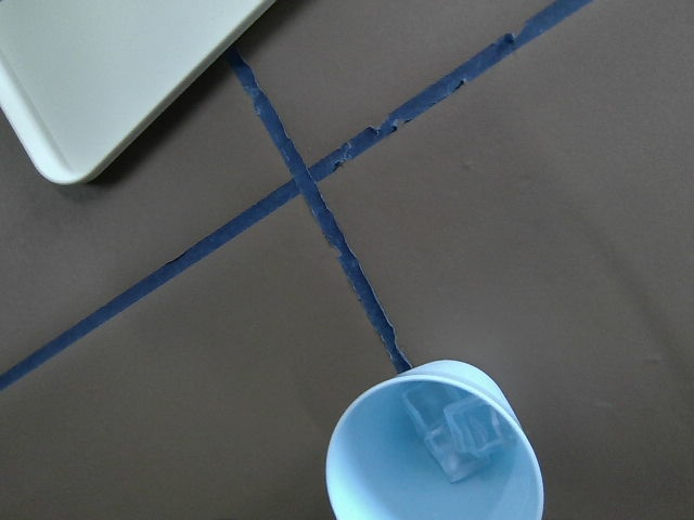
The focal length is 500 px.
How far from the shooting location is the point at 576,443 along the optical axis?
0.240m

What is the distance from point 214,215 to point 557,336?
0.200m

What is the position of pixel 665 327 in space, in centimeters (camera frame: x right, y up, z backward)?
(14.5, -3.2, -22.9)

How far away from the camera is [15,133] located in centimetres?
34.4

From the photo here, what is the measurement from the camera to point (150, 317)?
0.312 meters

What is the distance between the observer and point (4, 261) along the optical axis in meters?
0.349

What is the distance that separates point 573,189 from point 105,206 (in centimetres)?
27.5

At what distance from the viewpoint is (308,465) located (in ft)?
0.924

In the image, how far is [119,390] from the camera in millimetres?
320

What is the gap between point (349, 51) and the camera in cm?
27.2

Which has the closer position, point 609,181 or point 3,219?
point 609,181

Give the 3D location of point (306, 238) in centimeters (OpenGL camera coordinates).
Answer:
(-2.3, 1.1, -28.0)

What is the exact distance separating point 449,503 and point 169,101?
0.873 feet

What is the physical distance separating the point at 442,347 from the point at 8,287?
0.300 metres

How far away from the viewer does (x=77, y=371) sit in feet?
1.085

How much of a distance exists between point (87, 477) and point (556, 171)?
0.341 metres

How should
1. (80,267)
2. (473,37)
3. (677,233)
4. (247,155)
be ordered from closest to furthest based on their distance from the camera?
(677,233)
(473,37)
(247,155)
(80,267)

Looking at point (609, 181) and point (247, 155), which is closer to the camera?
point (609, 181)

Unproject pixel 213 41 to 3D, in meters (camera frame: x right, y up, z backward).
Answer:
(-0.079, 0.127, -0.293)

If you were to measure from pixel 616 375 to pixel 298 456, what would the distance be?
0.561 feet

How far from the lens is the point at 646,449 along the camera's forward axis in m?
0.231

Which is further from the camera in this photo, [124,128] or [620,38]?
[124,128]

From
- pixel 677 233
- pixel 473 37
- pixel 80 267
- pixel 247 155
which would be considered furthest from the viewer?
pixel 80 267
